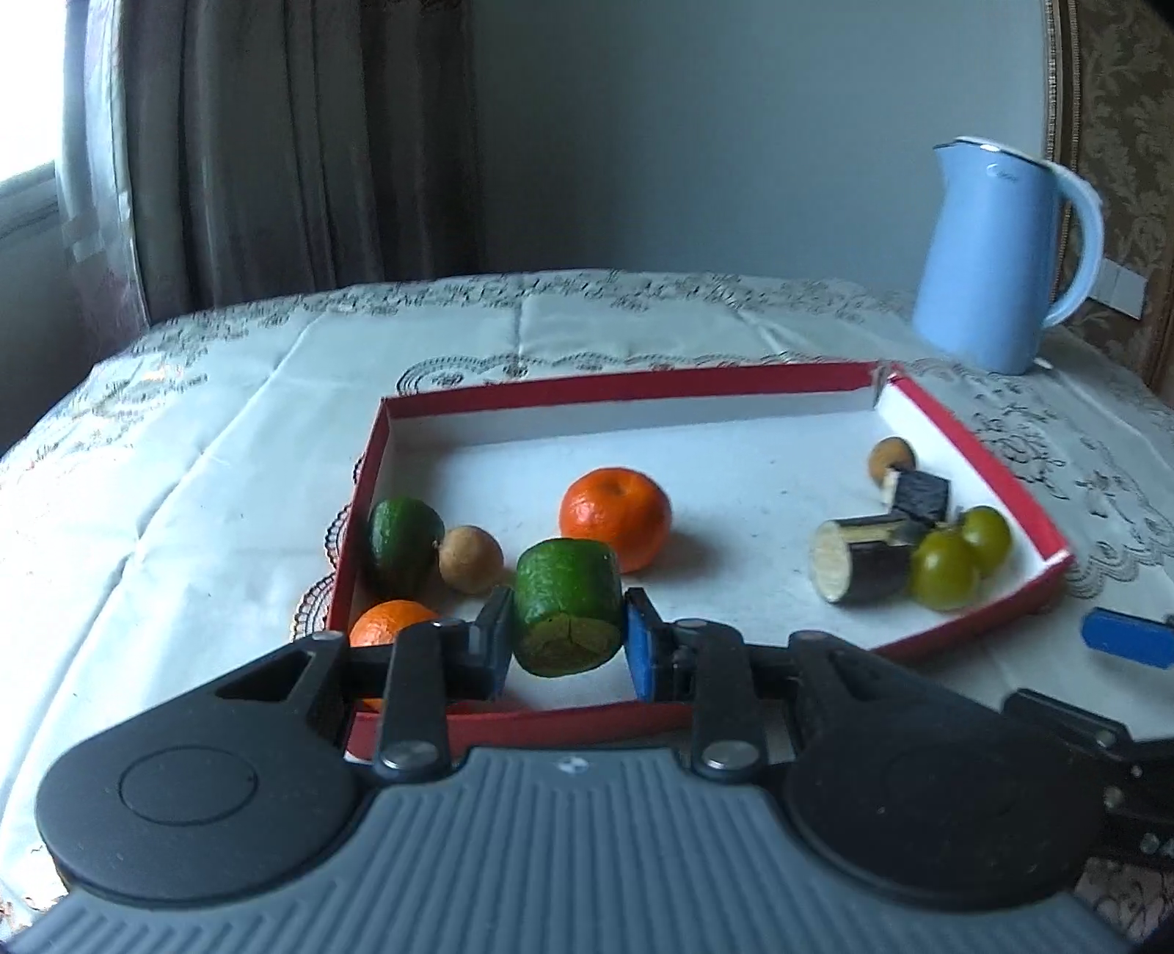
How wide does the hand have to open to take the cut green fruit at (569,594)? No need to be exact. Reply in plain English.
It measures about 3 centimeters.
Tell me how far it is between the orange at (621,508) and the blue kettle at (984,306). No need to be exact. Reply in plain English.
About 46 centimeters, straight-line.
How far away does the orange at (621,508) sit from the point where this was shot? No need to be exact. Reply in plain English.
Maybe 20 centimeters.
Verify: width of the small brown fruit at (470,555) > 4 centimeters? (yes/no)
No.
